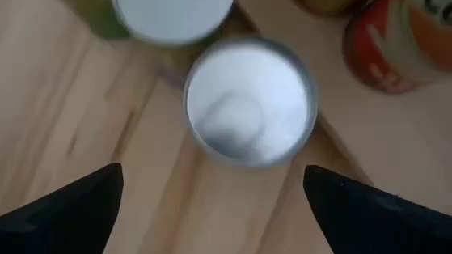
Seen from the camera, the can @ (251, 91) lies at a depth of 13 cm.
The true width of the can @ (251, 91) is 7 cm.
